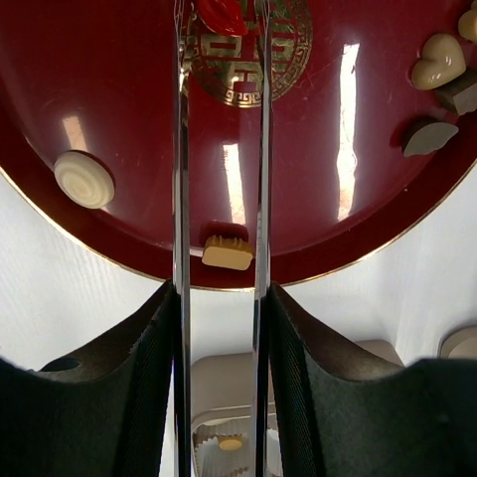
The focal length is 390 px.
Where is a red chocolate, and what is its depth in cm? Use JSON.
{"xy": [220, 15], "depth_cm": 19.9}
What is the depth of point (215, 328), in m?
0.314
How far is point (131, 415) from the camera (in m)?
0.065
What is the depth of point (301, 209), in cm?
26.2
